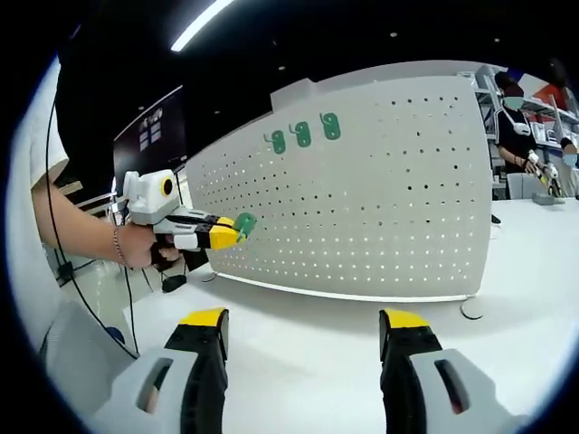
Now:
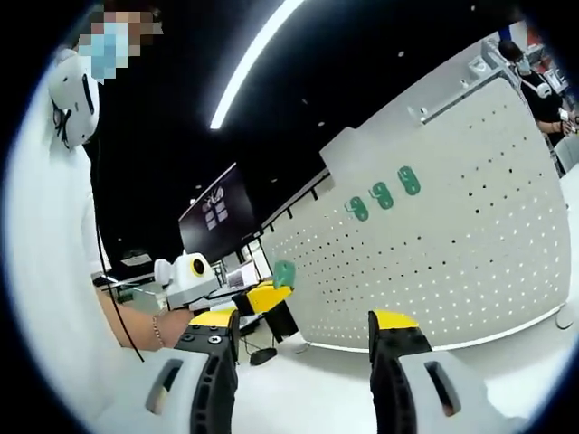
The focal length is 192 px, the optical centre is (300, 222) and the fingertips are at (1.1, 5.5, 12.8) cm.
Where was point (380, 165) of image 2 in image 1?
[308, 107]
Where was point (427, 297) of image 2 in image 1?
[342, 252]
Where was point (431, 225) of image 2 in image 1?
[349, 179]
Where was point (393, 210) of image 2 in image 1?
[309, 149]
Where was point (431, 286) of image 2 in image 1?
[347, 243]
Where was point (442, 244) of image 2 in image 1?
[362, 203]
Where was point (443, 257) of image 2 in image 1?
[363, 216]
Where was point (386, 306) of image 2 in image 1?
[300, 253]
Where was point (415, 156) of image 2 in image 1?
[344, 108]
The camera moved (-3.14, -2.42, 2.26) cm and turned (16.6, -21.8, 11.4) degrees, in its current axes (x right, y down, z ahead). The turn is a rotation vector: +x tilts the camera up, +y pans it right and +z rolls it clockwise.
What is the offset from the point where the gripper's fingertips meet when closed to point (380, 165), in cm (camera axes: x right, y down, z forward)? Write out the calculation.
Same point in image 1: (308, 107)
Lens distortion: too large to triangulate
Estimated depth ≈ 27.9 cm
Right of the camera ≈ 12.7 cm
Down from the camera ≈ -9.0 cm
From the fingertips = (right, down, depth) − fingertips = (12.7, -9.0, 27.9) − (1.1, 5.5, 12.8) = (11.6, -14.5, 15.1) cm
Would the fingertips close on that exact spot? no
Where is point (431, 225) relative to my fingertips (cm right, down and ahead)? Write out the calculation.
Same point in image 1: (349, 179)
Lens distortion: too large to triangulate
Estimated depth ≈ 23.4 cm
Right of the camera ≈ 19.3 cm
Down from the camera ≈ 0.5 cm
From the fingertips = (right, down, depth) − fingertips = (19.3, 0.5, 23.4) − (1.1, 5.5, 12.8) = (18.2, -5.0, 10.6) cm
Would the fingertips close on that exact spot? no
